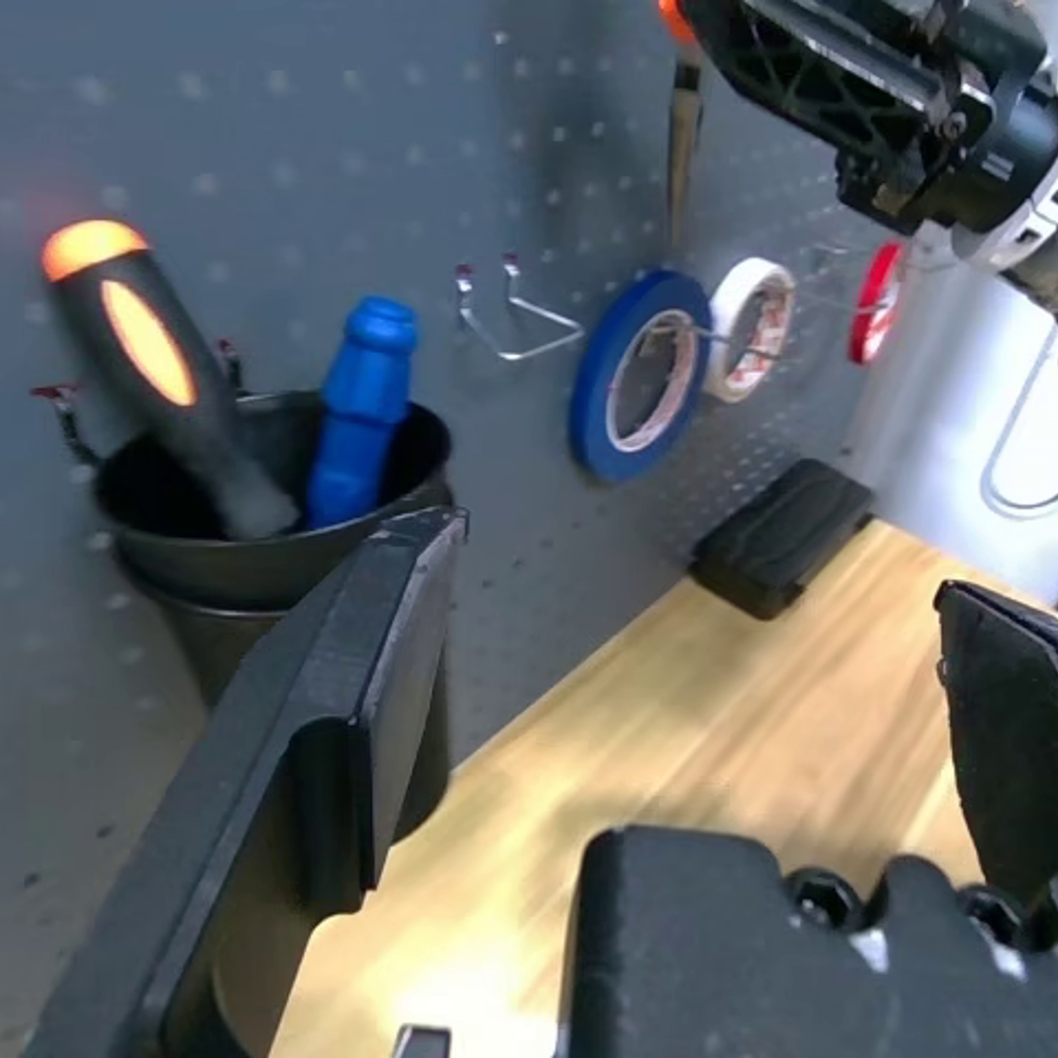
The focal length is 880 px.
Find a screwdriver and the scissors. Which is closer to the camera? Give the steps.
Screwdriver: pixel (126, 318), depth ≈ 20.6 cm
Scissors: pixel (686, 109), depth ≈ 36.0 cm
Compare the depths: 20.6 < 36.0
Closer: screwdriver
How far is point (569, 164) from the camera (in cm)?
35.4
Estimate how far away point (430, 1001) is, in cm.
41.4
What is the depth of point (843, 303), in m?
0.697
